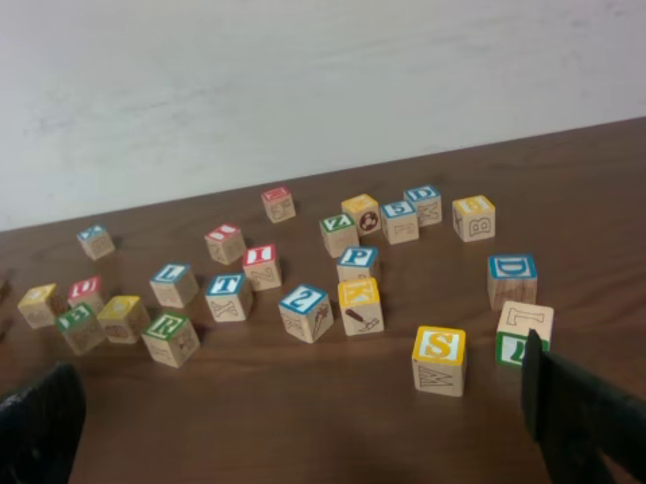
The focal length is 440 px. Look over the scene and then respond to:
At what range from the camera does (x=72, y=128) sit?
58.8cm

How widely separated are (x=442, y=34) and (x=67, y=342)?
20.78 inches

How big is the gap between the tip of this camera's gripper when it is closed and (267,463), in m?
0.200

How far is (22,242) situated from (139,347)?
387 mm

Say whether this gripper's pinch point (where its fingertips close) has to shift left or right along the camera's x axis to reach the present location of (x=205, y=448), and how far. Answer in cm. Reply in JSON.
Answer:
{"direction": "left", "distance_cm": 7.1}

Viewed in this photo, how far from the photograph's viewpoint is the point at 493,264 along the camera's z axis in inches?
13.21

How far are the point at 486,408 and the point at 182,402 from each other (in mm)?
208

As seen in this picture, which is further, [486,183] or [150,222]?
[150,222]

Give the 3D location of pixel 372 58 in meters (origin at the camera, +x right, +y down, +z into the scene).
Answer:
(0.061, -0.229, 0.547)

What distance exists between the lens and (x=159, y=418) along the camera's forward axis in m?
0.306

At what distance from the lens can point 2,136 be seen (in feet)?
1.945

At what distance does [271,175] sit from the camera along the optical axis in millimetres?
626

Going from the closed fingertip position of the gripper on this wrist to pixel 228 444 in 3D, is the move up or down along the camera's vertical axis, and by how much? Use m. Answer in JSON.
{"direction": "down", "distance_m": 0.097}

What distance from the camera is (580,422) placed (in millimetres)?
81

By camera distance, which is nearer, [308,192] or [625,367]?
[625,367]

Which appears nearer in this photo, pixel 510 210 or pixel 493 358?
pixel 493 358

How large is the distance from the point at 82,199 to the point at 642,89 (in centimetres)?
78.4

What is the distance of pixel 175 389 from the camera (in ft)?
1.075

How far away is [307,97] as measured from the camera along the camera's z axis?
570 mm

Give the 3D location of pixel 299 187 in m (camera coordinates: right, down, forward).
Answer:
(-0.033, -0.075, 0.599)

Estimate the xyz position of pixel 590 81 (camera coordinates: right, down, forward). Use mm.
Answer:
(335, -202, 564)

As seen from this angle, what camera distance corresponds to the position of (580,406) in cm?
8.0

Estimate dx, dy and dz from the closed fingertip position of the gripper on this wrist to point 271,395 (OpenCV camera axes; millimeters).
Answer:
(-31, 75, 213)

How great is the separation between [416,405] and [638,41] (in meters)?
0.536

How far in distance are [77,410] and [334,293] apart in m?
0.309

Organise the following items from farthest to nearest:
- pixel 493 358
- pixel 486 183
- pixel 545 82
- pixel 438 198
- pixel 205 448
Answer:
pixel 545 82 → pixel 486 183 → pixel 438 198 → pixel 493 358 → pixel 205 448

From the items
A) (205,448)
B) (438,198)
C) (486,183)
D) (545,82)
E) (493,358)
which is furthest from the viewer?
(545,82)
